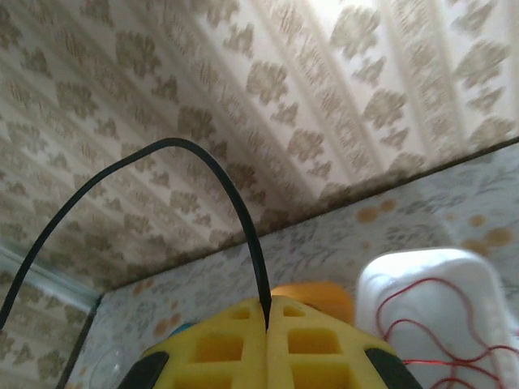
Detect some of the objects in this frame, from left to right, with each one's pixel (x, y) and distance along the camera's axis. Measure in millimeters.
clear glass: [110, 369]; 688 mm
orange object: [329, 298]; 458 mm
white plastic container: [435, 305]; 427 mm

